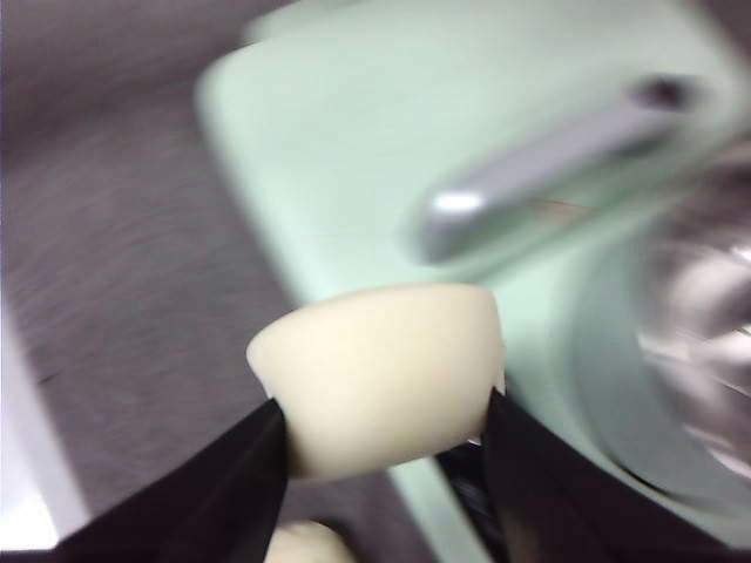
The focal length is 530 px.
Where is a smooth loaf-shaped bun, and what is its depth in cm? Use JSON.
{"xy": [381, 375], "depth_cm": 10.5}
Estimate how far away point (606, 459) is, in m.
0.252
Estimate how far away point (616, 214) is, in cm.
27.6
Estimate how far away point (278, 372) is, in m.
0.111
